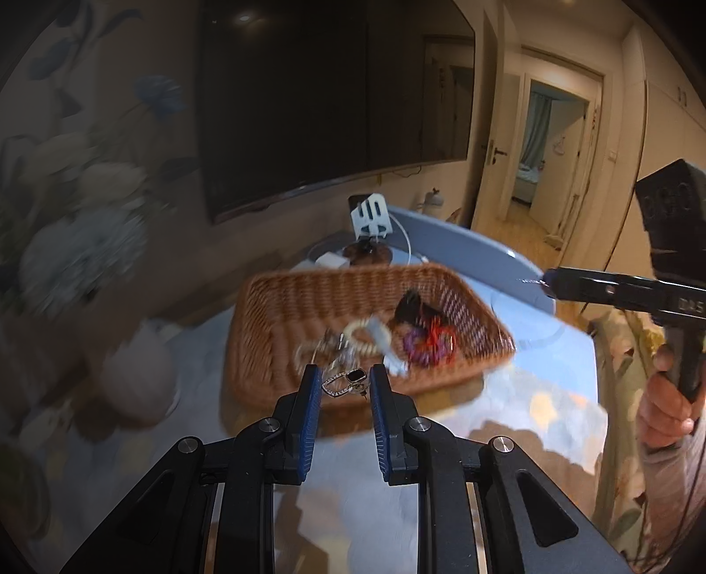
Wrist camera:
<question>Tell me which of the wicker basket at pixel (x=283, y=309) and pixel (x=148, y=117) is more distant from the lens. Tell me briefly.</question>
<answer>The more distant is the wicker basket at pixel (x=283, y=309).</answer>
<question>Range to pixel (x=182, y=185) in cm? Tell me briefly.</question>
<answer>About 27.4 cm.</answer>
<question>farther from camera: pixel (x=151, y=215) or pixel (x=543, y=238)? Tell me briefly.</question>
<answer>pixel (x=543, y=238)</answer>
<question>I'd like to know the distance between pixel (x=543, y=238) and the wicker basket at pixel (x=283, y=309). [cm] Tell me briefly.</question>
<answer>Somewhere around 367.6 cm.</answer>
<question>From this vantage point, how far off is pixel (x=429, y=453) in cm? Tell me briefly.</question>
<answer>The depth is 6.5 cm.</answer>
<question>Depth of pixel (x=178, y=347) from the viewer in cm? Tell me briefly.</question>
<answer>Somewhere near 29.6 cm.</answer>
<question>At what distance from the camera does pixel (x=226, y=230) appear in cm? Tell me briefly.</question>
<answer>I'd estimate 36.5 cm.</answer>
